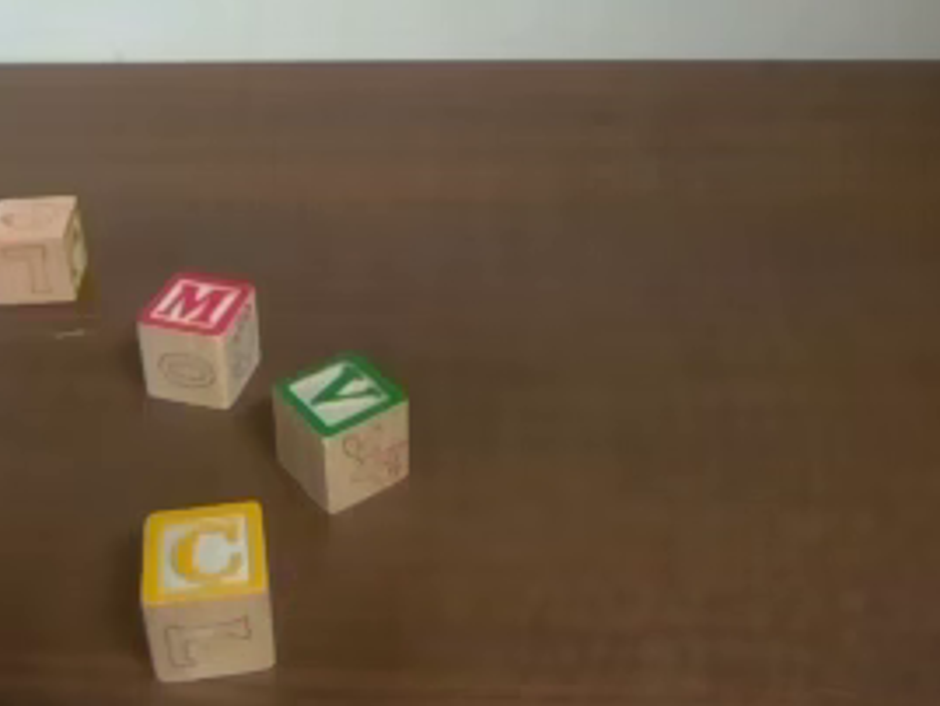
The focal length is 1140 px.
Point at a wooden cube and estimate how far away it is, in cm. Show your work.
Location: (211, 634)
Opposite edges: (196, 507), (215, 677)
Size in pixels = sqrt((215 - 196)^2 + (677 - 507)^2) = 171 px
True size ≈ 4.2 cm
Depth = focal length * true size / size in pixels = 1140 * 4.2 / 171 = 28.0 cm
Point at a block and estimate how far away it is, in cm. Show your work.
Location: (204, 323)
Opposite edges: (199, 277), (199, 403)
Size in pixels = 403 - 277 = 126 px
True size ≈ 4.2 cm
Depth = focal length * true size / size in pixels = 1140 * 4.2 / 126 = 38.0 cm
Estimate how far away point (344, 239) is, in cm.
47.2
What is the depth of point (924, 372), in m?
0.392
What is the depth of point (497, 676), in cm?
28.7
